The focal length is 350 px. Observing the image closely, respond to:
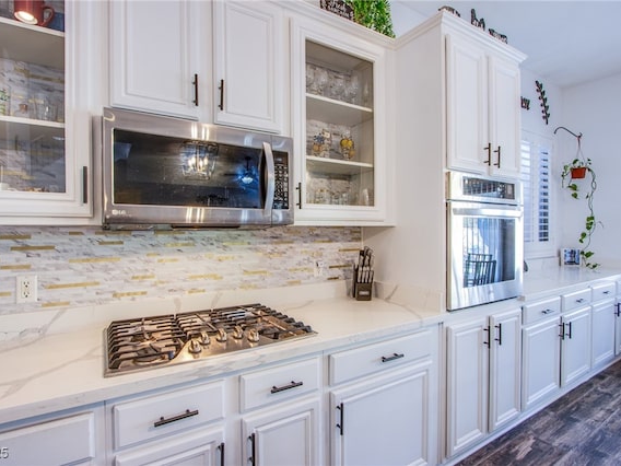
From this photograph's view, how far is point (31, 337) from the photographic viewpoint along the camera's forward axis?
1355 mm

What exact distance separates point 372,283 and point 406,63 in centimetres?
131

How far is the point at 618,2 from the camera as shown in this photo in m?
2.64

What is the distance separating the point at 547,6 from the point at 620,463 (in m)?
3.06

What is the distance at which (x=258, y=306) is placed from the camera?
1813 millimetres

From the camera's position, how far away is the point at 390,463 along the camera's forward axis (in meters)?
1.62

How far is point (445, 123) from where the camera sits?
185 cm

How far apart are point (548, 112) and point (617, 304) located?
2116 millimetres

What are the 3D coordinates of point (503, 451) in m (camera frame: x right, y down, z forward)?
(1.14, 1.29, 2.11)

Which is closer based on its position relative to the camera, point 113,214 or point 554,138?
point 113,214

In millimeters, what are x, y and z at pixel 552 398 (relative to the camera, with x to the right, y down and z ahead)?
(1788, 1228, 2649)

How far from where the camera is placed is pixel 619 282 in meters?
3.32

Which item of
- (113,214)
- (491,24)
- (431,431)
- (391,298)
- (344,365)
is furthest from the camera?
(491,24)

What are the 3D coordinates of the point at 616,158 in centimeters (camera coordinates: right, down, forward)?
(320, -79, 379)

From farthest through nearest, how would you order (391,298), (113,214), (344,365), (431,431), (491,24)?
(491,24), (391,298), (431,431), (344,365), (113,214)

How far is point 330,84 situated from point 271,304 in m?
1.29

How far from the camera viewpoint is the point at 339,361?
1.43m

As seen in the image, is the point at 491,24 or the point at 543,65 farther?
the point at 543,65

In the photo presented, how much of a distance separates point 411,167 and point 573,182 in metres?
3.19

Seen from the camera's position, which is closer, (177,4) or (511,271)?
(177,4)

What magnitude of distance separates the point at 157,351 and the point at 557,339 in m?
2.69

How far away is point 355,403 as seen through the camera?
148cm

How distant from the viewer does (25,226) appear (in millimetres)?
1357
